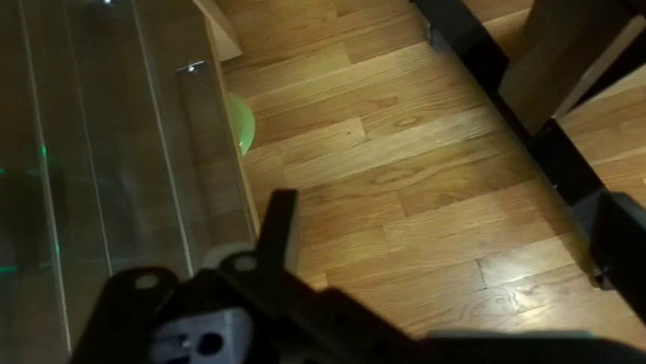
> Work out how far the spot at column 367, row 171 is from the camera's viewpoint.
~1134 millimetres
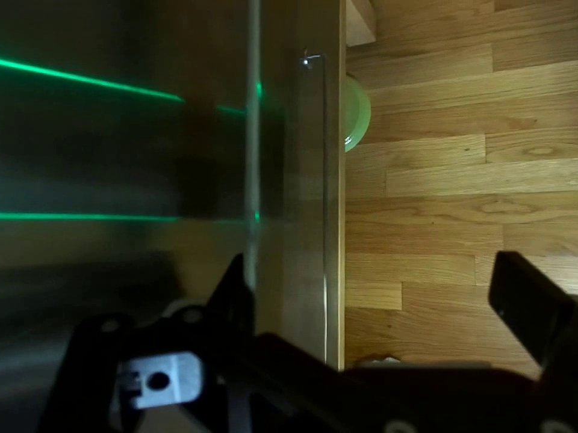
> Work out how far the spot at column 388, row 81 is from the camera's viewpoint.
~928 millimetres
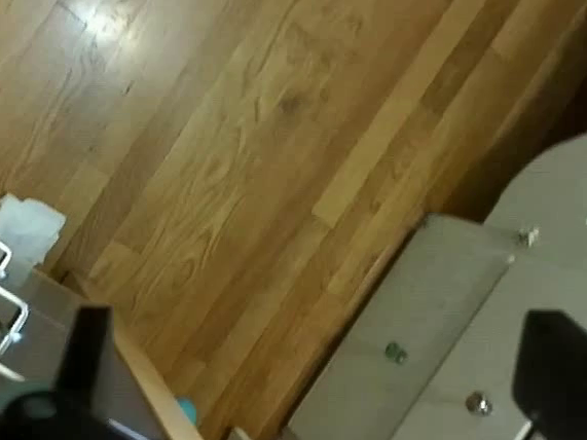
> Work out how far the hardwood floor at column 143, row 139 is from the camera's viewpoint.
~1268 millimetres
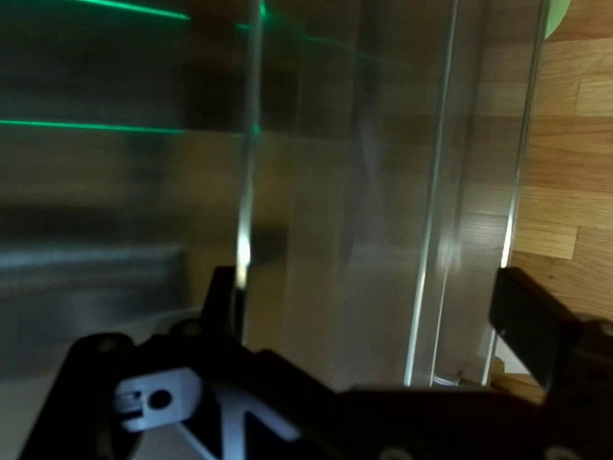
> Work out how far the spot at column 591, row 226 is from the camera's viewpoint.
~784 millimetres
